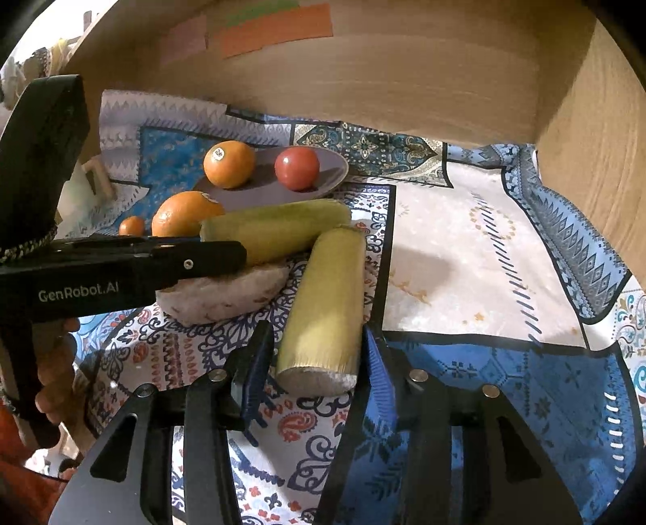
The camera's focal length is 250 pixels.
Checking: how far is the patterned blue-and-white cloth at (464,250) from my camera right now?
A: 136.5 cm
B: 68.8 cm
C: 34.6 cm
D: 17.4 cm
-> D
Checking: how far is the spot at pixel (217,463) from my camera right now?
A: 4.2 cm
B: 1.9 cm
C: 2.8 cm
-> A
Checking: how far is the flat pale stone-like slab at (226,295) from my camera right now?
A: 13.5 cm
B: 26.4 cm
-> A
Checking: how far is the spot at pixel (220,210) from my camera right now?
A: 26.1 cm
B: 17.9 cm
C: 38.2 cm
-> B
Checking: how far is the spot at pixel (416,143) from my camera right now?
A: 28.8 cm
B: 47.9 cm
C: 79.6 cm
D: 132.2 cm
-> A
